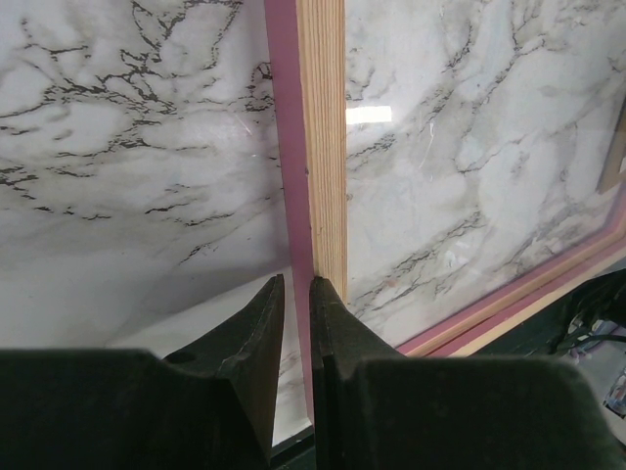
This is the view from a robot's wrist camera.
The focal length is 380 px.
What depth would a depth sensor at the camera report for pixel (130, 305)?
Roughly 0.133 meters.

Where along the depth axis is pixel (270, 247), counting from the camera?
Close to 0.154 meters.

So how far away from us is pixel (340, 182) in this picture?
Roughly 0.139 meters.

